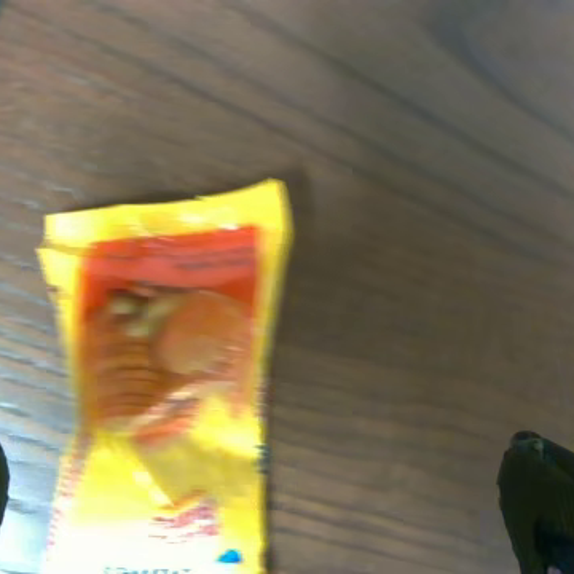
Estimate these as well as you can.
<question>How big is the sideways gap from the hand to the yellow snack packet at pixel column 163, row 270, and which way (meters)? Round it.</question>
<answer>0.02 to the left</answer>
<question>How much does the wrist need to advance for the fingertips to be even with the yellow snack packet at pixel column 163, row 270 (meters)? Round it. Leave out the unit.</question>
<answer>0.05</answer>
